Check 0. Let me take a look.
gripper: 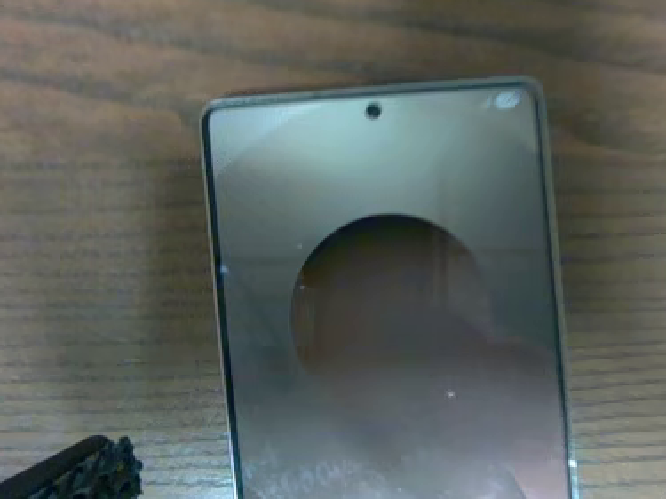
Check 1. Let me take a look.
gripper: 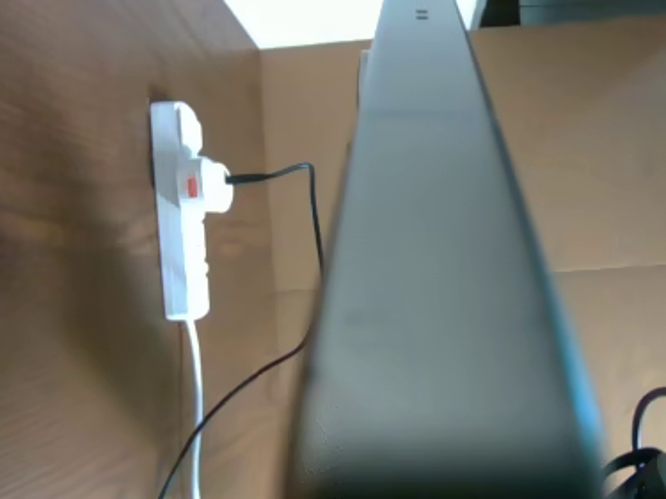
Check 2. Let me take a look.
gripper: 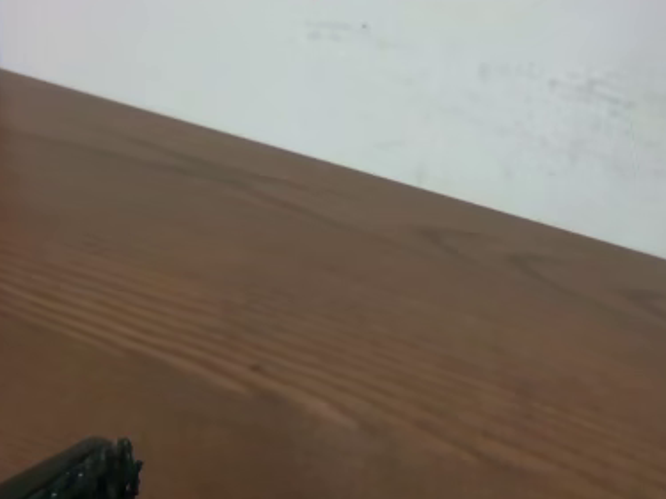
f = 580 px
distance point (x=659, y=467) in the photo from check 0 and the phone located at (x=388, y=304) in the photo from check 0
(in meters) 0.081 m
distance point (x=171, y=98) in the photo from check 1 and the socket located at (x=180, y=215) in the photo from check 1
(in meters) My estimate is 0.140 m.
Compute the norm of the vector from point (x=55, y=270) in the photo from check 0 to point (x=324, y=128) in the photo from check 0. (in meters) My estimate is 0.068 m.
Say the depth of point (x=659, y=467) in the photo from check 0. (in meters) 0.133 m, roughly.
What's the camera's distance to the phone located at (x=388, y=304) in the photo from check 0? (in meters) Roughly 0.130 m.
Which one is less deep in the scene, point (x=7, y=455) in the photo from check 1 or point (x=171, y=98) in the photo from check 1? That would be point (x=7, y=455) in the photo from check 1.
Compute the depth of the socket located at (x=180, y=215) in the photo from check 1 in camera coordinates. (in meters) Depth: 0.577 m.
